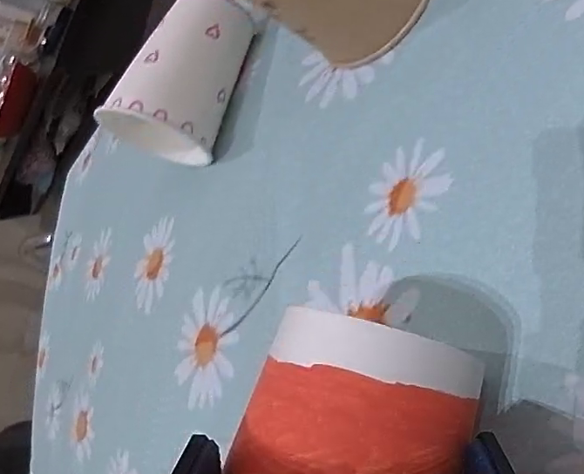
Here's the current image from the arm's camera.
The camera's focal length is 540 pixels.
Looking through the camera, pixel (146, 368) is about 30.9 centimetres away.
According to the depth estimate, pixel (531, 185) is 14.2 centimetres from the camera.
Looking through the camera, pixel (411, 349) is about 10.9 centimetres away.
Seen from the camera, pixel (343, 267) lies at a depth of 19.5 centimetres.
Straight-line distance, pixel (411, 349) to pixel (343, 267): 8.7 centimetres.
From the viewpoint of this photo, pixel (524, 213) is 14.2 centimetres away.
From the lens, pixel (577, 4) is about 14.4 centimetres away.
